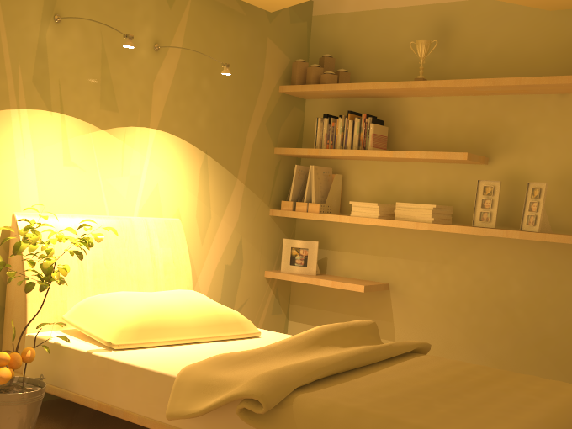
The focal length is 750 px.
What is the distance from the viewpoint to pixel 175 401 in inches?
100

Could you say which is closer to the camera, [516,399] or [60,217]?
[516,399]

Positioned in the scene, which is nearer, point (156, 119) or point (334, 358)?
point (334, 358)

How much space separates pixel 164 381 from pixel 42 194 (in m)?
1.25

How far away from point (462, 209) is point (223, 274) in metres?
1.47

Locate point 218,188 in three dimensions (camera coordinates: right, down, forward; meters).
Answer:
(-0.40, -0.16, 4.42)

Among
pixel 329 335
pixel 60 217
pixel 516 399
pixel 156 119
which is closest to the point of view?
pixel 516 399

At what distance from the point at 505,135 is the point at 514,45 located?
1.69 ft

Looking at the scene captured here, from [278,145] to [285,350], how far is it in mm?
2157

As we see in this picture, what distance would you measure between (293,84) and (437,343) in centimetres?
186

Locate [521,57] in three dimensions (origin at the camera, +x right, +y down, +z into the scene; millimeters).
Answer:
(1324, -883, 4172)

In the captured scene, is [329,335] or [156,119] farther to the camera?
[156,119]

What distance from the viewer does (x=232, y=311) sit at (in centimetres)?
348

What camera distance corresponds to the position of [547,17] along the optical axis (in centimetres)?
409

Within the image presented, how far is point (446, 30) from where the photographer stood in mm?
4450

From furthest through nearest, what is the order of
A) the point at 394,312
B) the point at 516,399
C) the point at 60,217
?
the point at 394,312 → the point at 60,217 → the point at 516,399

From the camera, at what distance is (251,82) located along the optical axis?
460cm

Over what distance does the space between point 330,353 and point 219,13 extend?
7.26ft

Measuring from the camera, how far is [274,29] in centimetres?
473

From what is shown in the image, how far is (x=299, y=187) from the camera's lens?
190 inches

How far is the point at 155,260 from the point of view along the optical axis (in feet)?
12.6

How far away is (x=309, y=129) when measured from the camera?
16.5ft

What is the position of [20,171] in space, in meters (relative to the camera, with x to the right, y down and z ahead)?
(-1.19, -0.19, 3.37)
